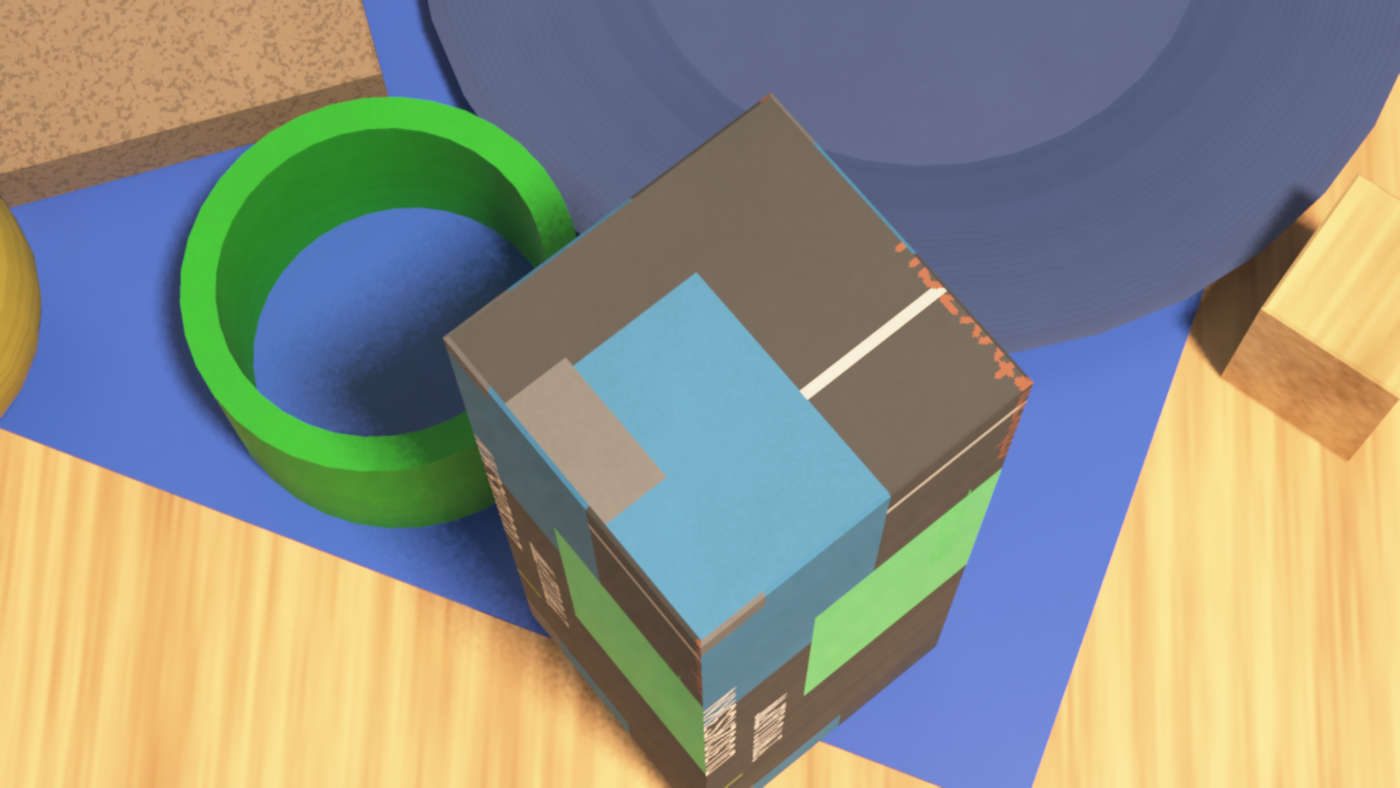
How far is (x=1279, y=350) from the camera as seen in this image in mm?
570

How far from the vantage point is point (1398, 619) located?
585 mm

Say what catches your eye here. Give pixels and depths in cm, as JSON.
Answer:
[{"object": "box", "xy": [738, 450], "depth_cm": 39.3}]

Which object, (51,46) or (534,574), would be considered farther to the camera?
(51,46)

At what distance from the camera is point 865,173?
0.615 metres

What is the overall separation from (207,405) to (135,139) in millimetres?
68

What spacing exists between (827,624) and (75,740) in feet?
0.718

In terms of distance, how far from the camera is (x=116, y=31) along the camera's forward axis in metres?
0.613

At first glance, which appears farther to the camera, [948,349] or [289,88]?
[289,88]

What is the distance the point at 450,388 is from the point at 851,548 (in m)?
0.219

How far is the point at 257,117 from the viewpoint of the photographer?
61.2 cm

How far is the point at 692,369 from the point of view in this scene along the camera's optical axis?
15.66 inches

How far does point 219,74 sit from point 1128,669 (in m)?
0.266

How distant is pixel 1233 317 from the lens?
2.001 feet

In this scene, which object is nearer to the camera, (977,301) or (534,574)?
(534,574)

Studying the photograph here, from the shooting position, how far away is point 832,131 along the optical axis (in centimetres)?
62.1

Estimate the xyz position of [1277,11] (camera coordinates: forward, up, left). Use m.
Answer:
(0.623, 0.097, -0.147)

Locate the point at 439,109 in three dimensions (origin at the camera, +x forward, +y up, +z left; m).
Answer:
(0.575, 0.067, 0.061)
